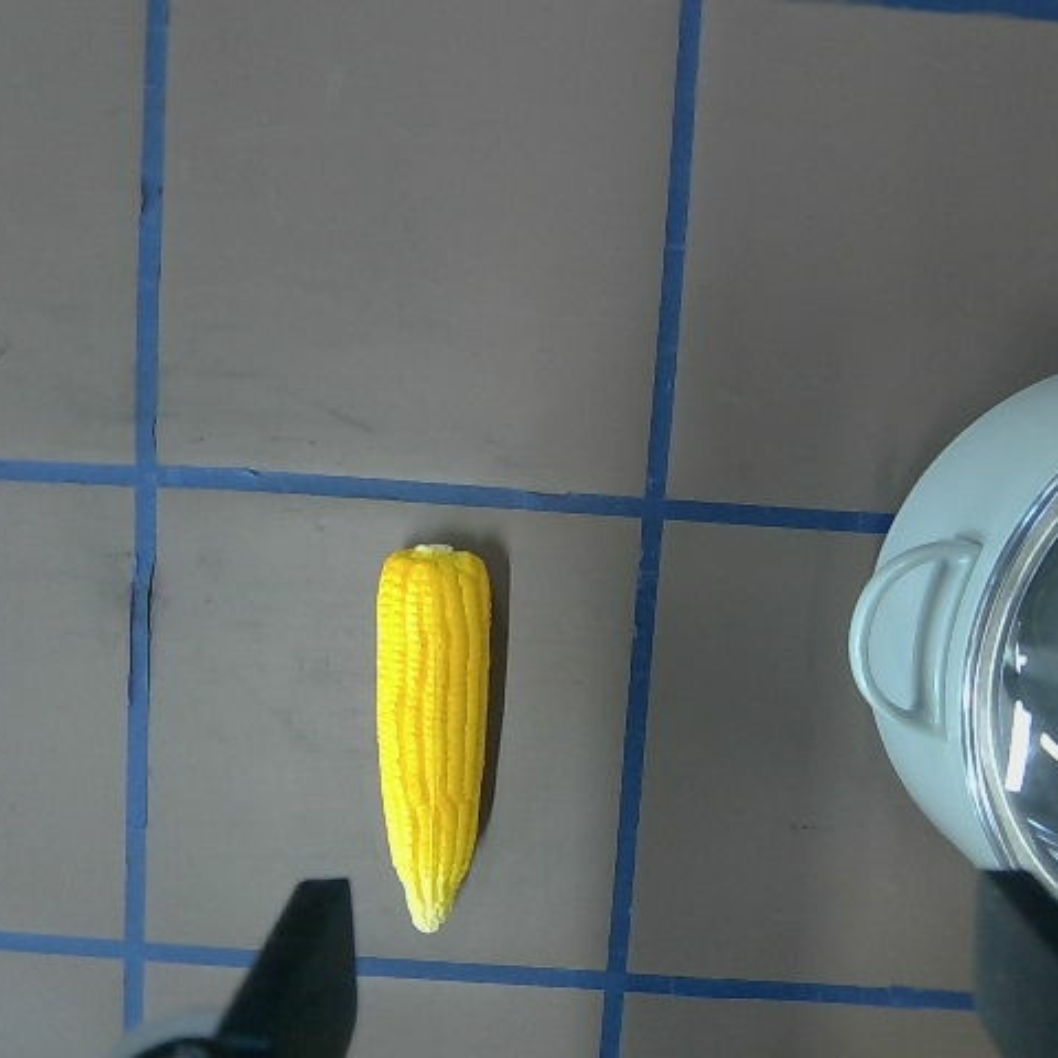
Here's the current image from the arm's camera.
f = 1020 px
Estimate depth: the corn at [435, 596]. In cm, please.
44.2 cm.
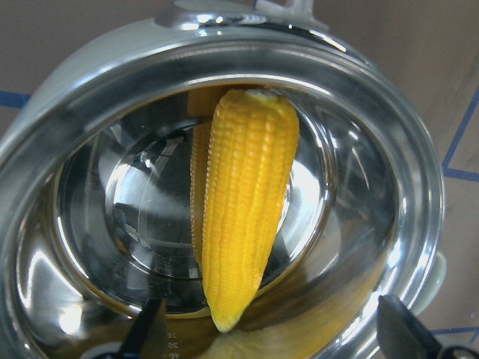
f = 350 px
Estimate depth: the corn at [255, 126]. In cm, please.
17.5 cm.
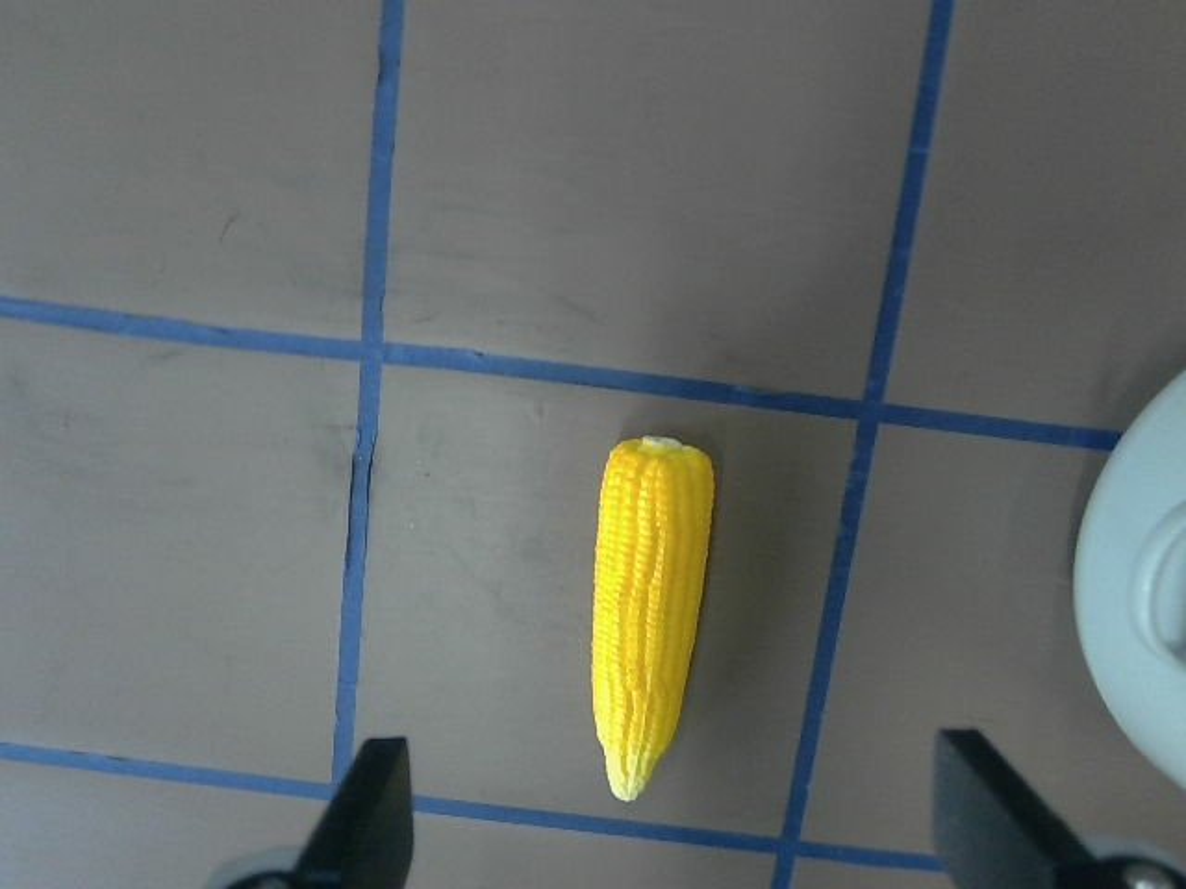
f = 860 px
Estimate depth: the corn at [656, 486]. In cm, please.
37.4 cm.
